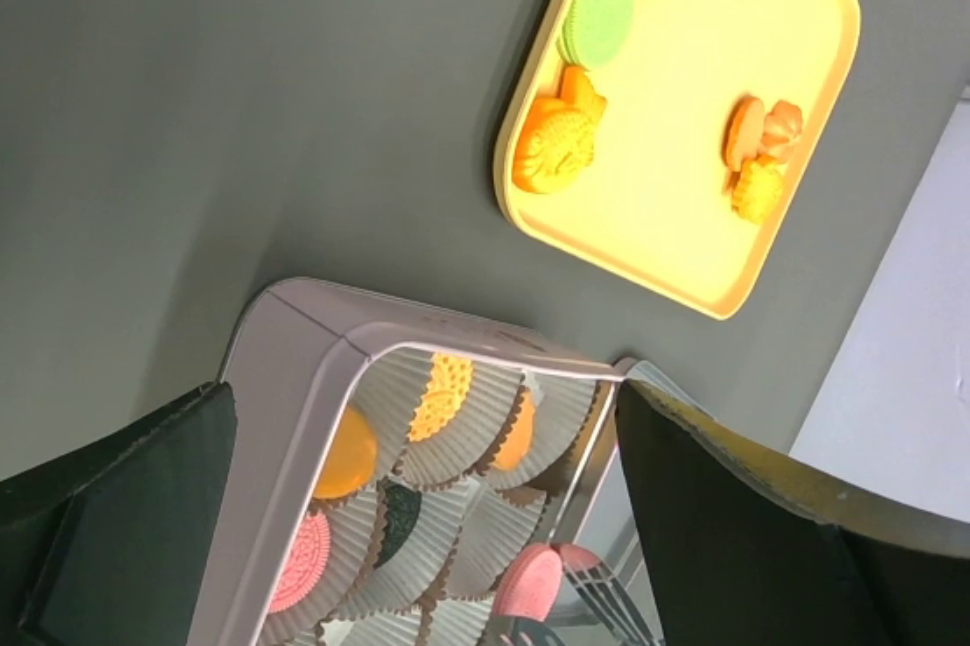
Which way must you shift to be aligned with the orange cookie at (746, 125): left or right?
Answer:
right
Where along the depth axis is the orange cookie at (746, 125), counting from the camera? In centimeters, please.
Answer:
40.0
Tell me the sideways offset of the yellow tray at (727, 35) relative to the end effector. In centimeters, please.
Answer:
right: 16.2
